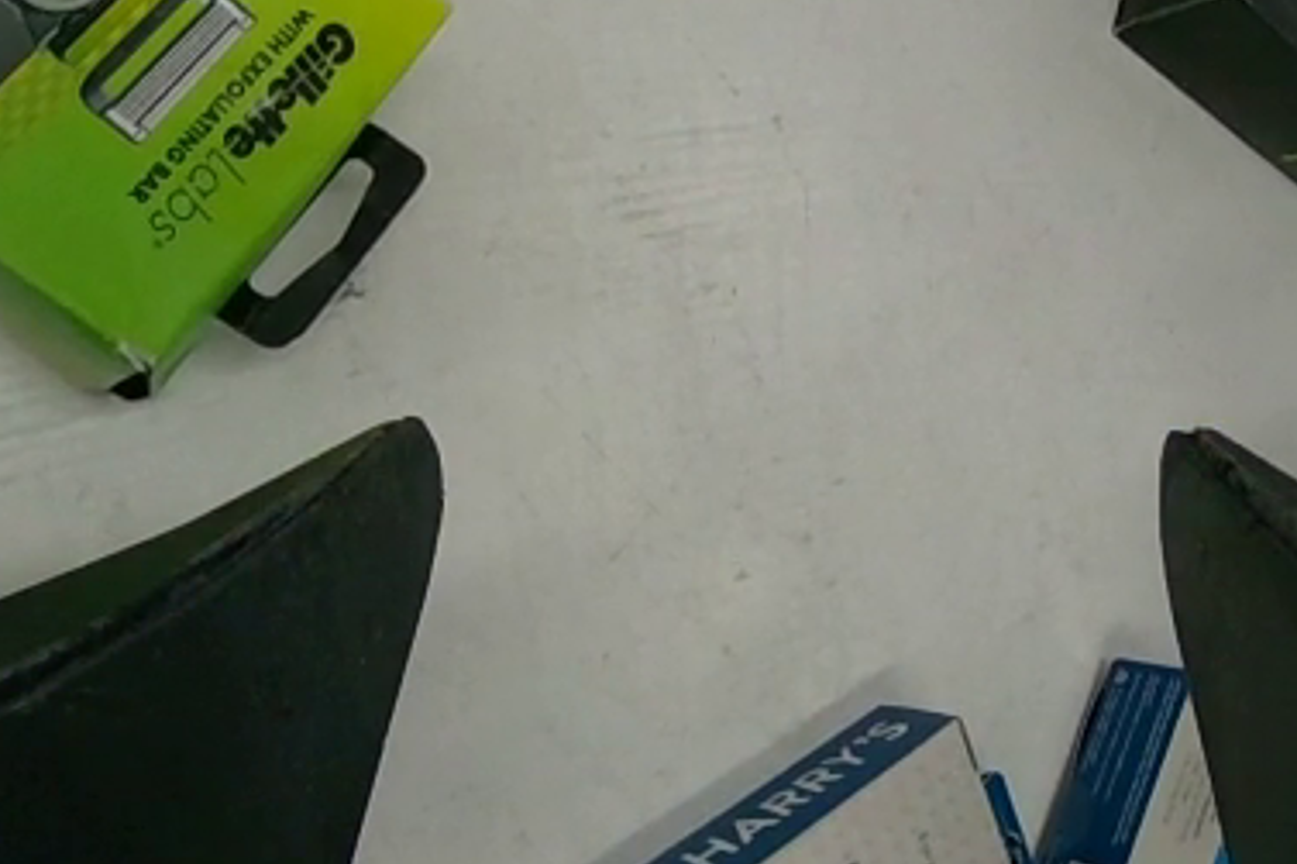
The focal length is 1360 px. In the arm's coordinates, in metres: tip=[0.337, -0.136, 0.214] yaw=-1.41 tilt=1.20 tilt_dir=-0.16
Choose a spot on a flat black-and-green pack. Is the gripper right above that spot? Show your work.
Flat black-and-green pack: at (84, 22)
Where the gripper would land: (285, 504)
Offset right in the image ≈ -0.059 m
Offset up in the image ≈ 0.081 m
Image right, in the arm's axes = (cos(yaw), sin(yaw)) = (cos(-1.41), sin(-1.41)) = (0.160, -0.987)
Image up, in the arm's axes = (-sin(yaw), cos(yaw)) = (0.987, 0.160)
Move = offset right · image right + offset up · image up = -0.059 · (0.160, -0.987) + 0.081 · (0.987, 0.160) = (0.071, 0.071) m
Target = tip + move = (0.337, -0.136) + (0.071, 0.071) = (0.408, -0.065) m
Length of the move = √(0.071² + 0.071²) = 0.100 m
Lined up (within 0.02 m)? 0.100 ≥ 0.02, so no
